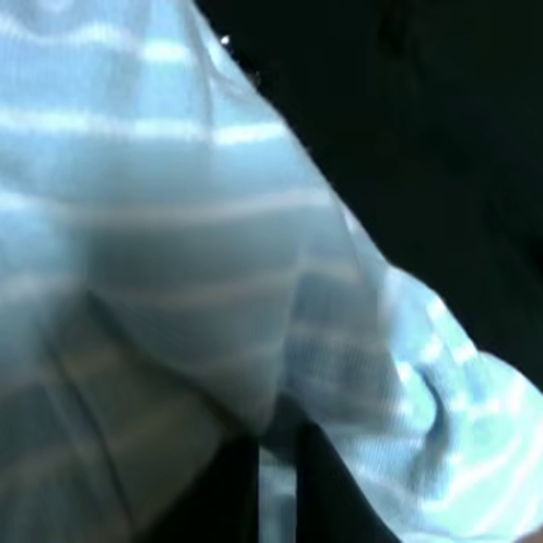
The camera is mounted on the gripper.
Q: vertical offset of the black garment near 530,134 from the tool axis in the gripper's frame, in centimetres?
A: The gripper should go 5.1 cm up.
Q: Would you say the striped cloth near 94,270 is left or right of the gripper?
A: That's left.
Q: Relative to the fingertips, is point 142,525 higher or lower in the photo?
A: In the photo, point 142,525 appears lower than the fingertips.
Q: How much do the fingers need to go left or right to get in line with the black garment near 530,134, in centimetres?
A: Looks like 6.0 cm right.
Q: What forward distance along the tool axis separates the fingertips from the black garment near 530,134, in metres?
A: Around 0.049 m to go.
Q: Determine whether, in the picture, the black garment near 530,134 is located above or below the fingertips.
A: In the picture, the black garment near 530,134 is above the fingertips.
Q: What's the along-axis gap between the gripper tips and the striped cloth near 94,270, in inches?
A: Something like 0.5 in.
